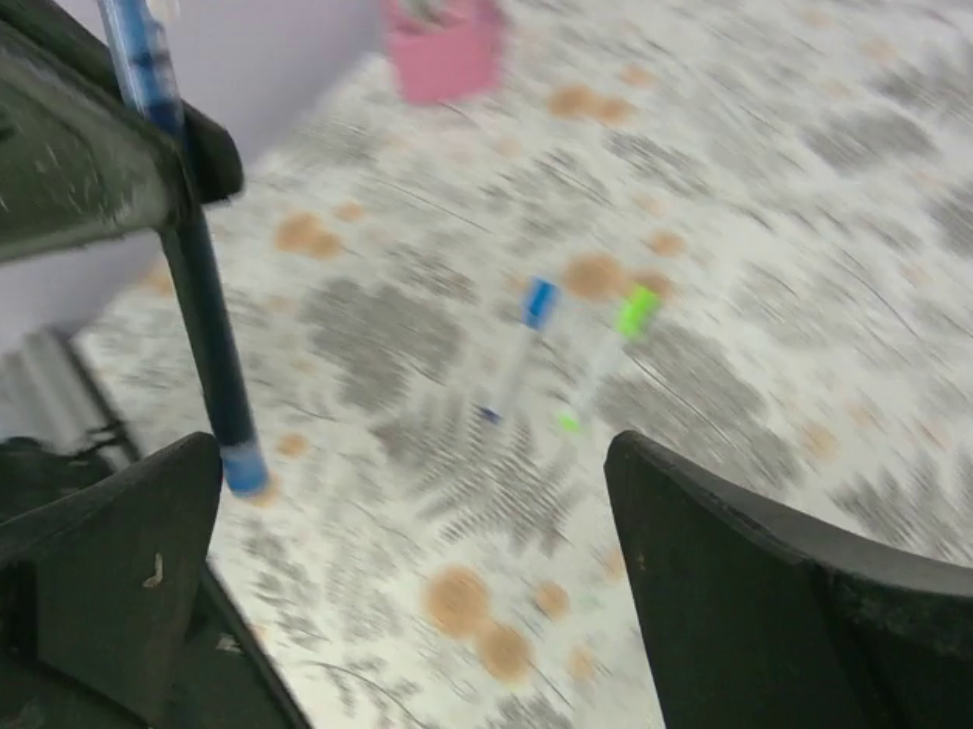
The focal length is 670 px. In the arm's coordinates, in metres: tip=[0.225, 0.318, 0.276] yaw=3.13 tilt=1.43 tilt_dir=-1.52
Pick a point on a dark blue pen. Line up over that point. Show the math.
Dark blue pen: pixel (133, 31)
Going straight down, the gripper lands at: (605, 635)
Error right in the picture ≈ -0.018 m
Error up in the picture ≈ 0.046 m
Picture right, in the arm's axes = (cos(yaw), sin(yaw)) = (cos(3.13), sin(3.13)) = (-1.000, 0.012)
Picture up, in the arm's axes = (-sin(yaw), cos(yaw)) = (-0.012, -1.000)
Move = error right × picture right + error up × picture up = -0.018 × (-1.000, 0.012) + 0.046 × (-0.012, -1.000) = (0.017, -0.046) m
New position = tip + move = (0.225, 0.318) + (0.017, -0.046) = (0.242, 0.272) m
Length of the move = √(0.017² + (-0.046)²) = 0.049 m
Lined up already (within 0.02 m)? 0.049 ≥ 0.02, so no
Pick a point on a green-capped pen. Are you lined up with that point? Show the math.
Green-capped pen: pixel (639, 304)
Going straight down, the gripper lands at: (605, 635)
Error right in the picture ≈ 0.053 m
Error up in the picture ≈ 0.198 m
Picture right, in the arm's axes = (cos(yaw), sin(yaw)) = (cos(3.13), sin(3.13)) = (-1.000, 0.012)
Picture up, in the arm's axes = (-sin(yaw), cos(yaw)) = (-0.012, -1.000)
Move = error right × picture right + error up × picture up = 0.053 × (-1.000, 0.012) + 0.198 × (-0.012, -1.000) = (-0.055, -0.197) m
New position = tip + move = (0.225, 0.318) + (-0.055, -0.197) = (0.170, 0.121) m
Length of the move = √((-0.055)² + (-0.197)²) = 0.205 m
Lined up (within 0.02 m)? 0.205 ≥ 0.02, so no
